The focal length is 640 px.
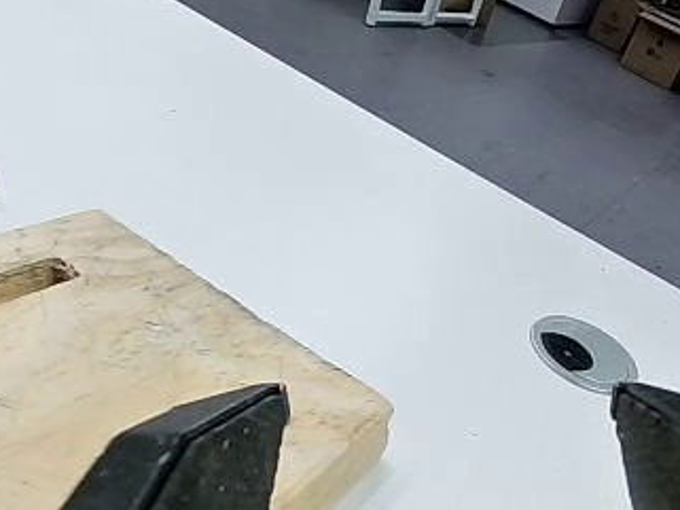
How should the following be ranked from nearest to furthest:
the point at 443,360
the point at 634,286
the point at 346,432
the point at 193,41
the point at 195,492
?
the point at 195,492, the point at 346,432, the point at 443,360, the point at 634,286, the point at 193,41

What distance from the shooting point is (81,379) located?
0.19m

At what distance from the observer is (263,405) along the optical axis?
9.7 centimetres

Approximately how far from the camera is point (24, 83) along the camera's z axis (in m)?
0.40

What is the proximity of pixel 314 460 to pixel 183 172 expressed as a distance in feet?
0.71

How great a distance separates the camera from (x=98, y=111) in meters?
0.39

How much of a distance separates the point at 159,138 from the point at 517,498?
273mm

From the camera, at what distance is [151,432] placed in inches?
3.06

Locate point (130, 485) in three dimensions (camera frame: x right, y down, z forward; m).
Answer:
(-0.021, 0.024, 0.068)

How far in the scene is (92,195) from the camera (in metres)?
0.32

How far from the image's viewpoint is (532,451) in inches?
9.37

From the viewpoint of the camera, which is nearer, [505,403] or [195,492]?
[195,492]

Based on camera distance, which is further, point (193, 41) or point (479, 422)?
point (193, 41)

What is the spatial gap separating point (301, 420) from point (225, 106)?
29.2cm

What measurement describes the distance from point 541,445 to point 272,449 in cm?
17.7

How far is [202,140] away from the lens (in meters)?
0.40

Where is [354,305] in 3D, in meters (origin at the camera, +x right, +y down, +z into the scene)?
(0.007, 0.023, 0.296)

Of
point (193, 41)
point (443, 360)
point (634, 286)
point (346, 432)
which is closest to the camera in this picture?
point (346, 432)

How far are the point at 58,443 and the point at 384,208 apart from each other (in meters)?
0.24

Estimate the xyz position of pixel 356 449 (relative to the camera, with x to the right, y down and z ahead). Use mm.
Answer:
(5, 60, 195)

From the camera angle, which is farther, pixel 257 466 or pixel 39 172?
pixel 39 172

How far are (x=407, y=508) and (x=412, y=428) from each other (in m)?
0.04

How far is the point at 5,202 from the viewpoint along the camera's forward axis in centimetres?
30.2
